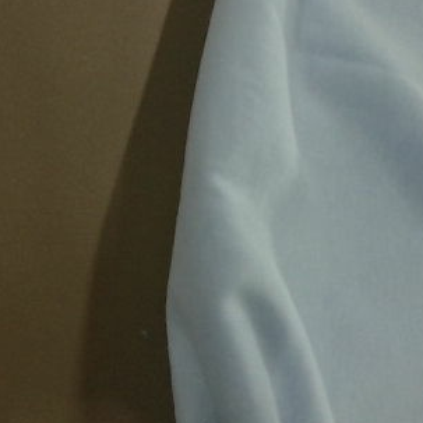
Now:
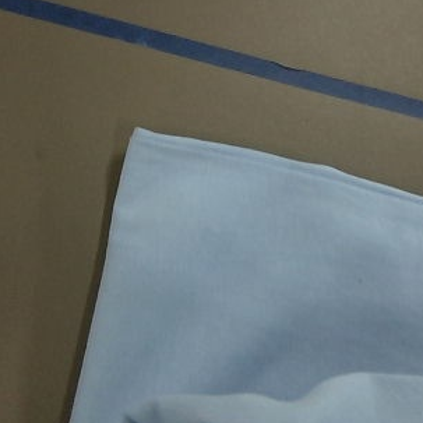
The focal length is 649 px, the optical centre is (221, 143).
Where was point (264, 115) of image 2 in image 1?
out of view
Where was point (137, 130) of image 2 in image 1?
out of view
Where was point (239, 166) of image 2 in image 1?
out of view
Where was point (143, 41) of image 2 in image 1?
out of view
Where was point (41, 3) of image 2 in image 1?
out of view
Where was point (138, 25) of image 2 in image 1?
out of view
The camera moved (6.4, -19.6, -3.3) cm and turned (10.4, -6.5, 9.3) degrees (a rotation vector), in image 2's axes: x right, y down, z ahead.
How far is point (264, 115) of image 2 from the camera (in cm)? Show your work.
In image 1: out of view, so can't triangulate
Depth ≈ 30.7 cm
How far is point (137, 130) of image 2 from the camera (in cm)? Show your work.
In image 1: out of view, so can't triangulate
Depth ≈ 28.7 cm
